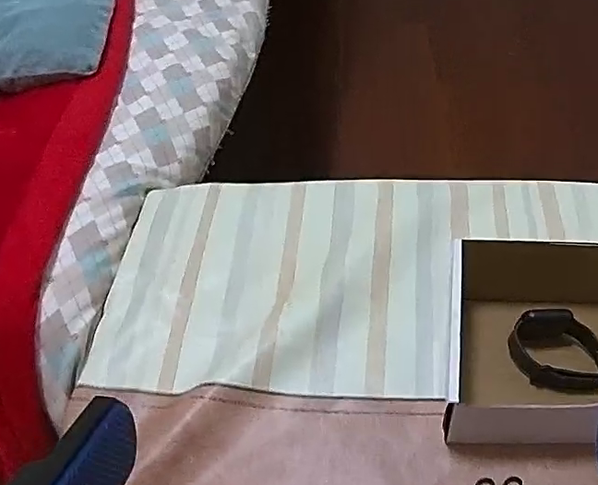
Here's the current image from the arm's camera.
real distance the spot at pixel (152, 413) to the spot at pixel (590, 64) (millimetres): 1415
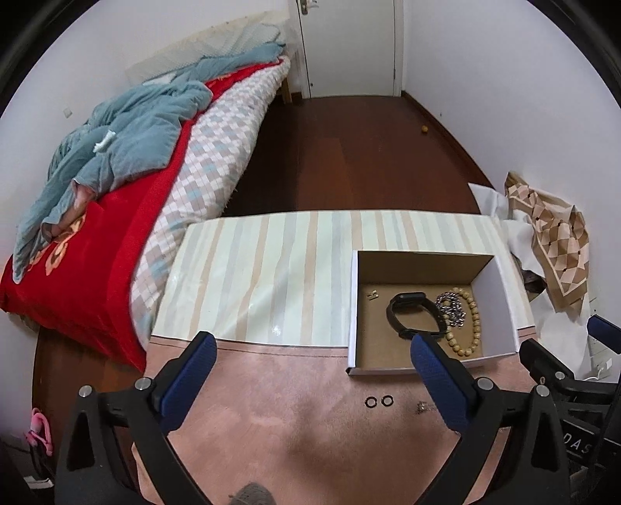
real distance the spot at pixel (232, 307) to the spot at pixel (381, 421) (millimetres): 231
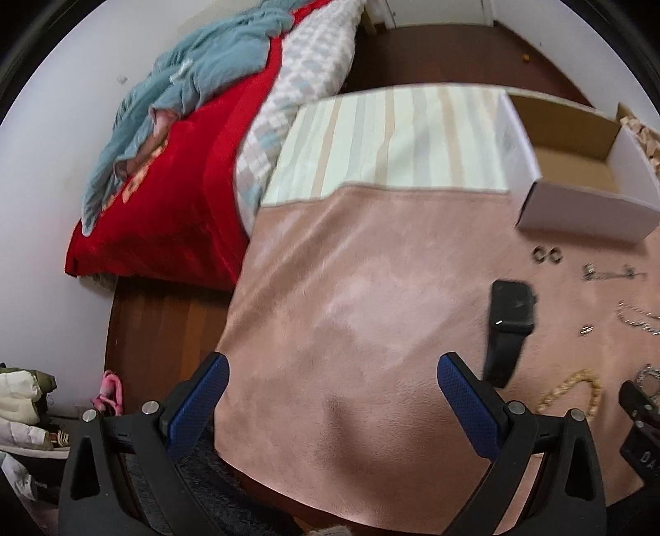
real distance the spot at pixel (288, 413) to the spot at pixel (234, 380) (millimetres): 69
